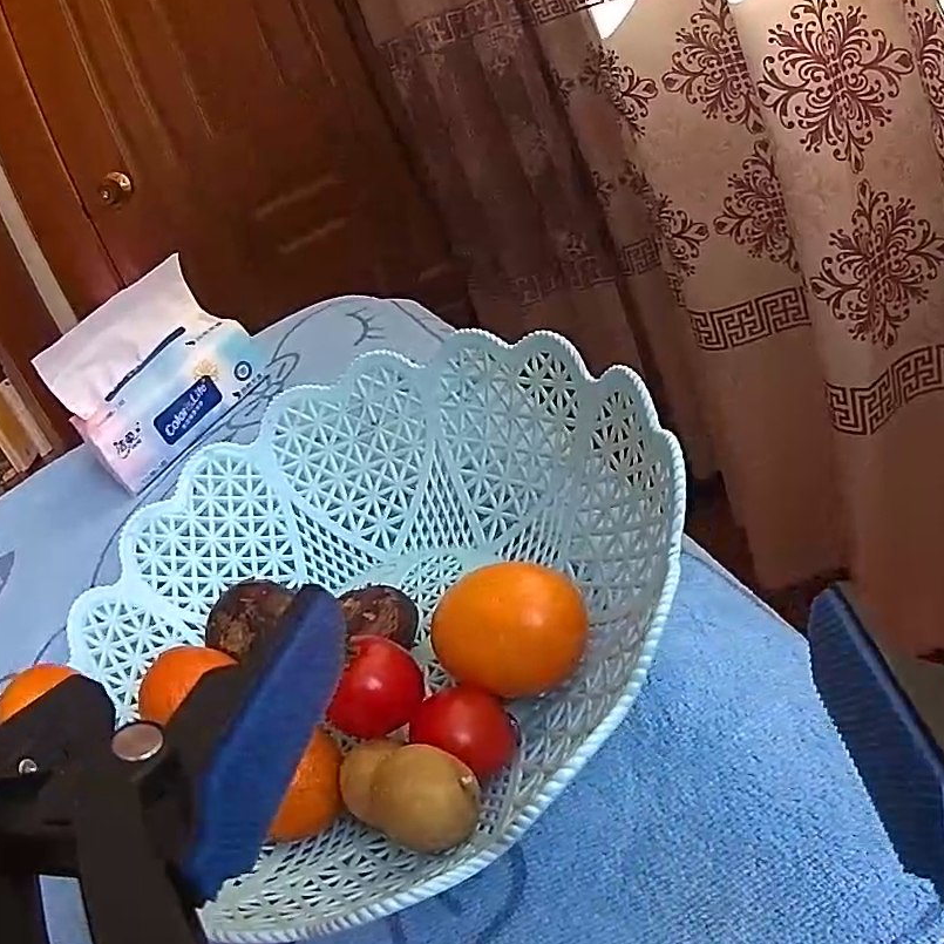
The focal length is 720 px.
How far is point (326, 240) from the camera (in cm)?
132.7
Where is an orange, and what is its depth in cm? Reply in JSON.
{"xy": [509, 624], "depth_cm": 17.5}
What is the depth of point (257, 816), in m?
0.073
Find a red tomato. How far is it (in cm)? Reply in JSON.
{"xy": [379, 693], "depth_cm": 16.8}
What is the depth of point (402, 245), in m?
1.377
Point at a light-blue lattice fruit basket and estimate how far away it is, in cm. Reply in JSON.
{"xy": [412, 476], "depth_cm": 27.1}
